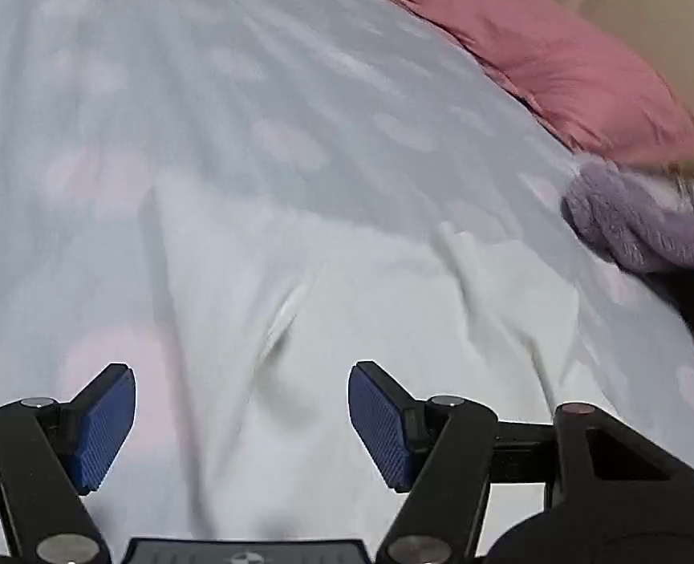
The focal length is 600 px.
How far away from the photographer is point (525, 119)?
898mm

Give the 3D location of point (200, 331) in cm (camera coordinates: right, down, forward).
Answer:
(-7.3, 2.5, 29.1)

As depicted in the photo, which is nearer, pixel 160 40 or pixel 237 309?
pixel 237 309

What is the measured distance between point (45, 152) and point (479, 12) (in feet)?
3.087

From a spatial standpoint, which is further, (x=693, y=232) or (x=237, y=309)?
(x=693, y=232)

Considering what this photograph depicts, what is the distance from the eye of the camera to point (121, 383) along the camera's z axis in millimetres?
129

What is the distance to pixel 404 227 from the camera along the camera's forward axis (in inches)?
18.23

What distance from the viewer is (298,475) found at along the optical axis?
25.3 centimetres

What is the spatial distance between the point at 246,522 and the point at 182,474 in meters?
0.033

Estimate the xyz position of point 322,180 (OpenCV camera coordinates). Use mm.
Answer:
(-19, -80, 468)

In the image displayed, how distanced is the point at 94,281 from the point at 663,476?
273mm

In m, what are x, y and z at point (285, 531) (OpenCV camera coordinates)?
(-0.022, 0.102, 0.228)

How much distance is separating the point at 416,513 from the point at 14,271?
0.258m

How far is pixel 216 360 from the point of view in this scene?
281 millimetres

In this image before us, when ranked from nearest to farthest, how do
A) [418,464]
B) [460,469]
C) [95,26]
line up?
1. [460,469]
2. [418,464]
3. [95,26]

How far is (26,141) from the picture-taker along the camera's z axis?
34.4 cm

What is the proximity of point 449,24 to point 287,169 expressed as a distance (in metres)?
0.807

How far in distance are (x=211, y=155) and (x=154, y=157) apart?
1.91 inches

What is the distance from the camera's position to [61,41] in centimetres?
47.5

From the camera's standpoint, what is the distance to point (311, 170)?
47.4cm

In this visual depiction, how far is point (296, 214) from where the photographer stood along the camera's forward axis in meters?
0.412

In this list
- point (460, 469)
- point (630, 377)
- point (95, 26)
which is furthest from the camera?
point (95, 26)
